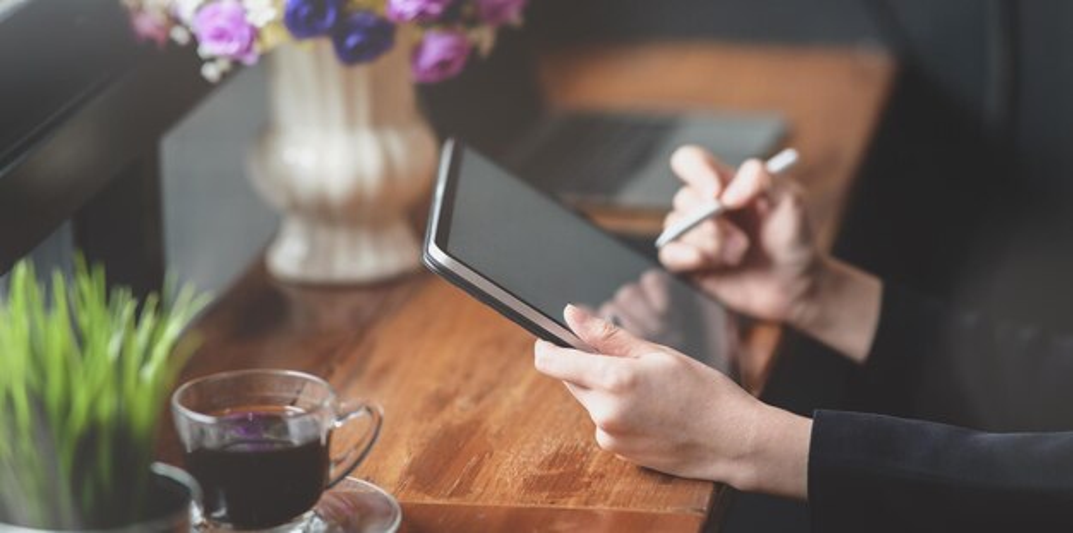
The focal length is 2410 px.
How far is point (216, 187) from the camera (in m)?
2.28
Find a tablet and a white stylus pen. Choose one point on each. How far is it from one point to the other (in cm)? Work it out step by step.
Tablet: at (559, 264), depth ≈ 162.2 cm
White stylus pen: at (719, 206), depth ≈ 172.3 cm
Offset across the image ≈ 12.2 cm
Depth offset = 172.3 - 162.2 = 10.1 cm
Total distance = √(offset across the image² + depth offset²) = √(12.2² + 10.1²) = 15.8 cm
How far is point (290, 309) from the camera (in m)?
1.77
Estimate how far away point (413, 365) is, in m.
1.68
